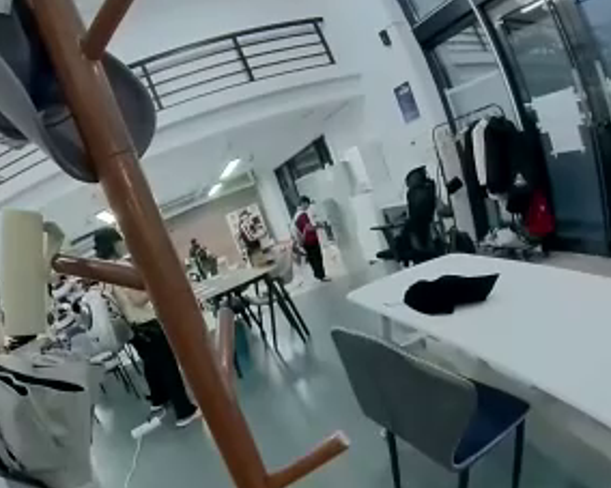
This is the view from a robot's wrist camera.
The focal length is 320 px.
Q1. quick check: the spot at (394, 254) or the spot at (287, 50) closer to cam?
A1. The spot at (394, 254)

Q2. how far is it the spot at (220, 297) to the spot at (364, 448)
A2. Around 166 centimetres

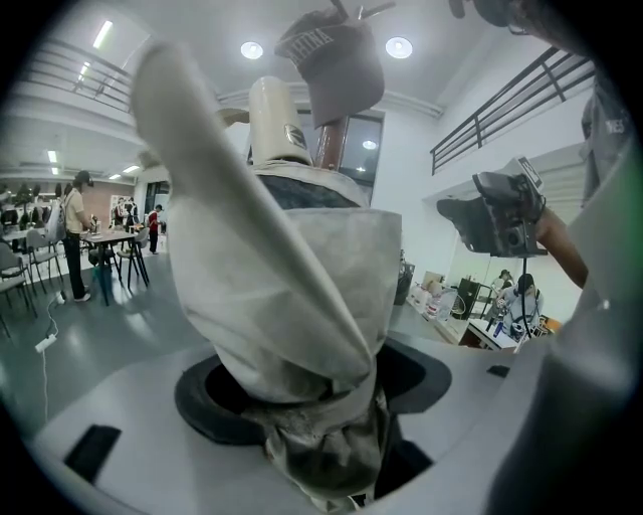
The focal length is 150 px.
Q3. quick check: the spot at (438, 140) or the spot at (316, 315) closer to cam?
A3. The spot at (316, 315)

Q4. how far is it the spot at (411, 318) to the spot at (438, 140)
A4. Around 409 centimetres

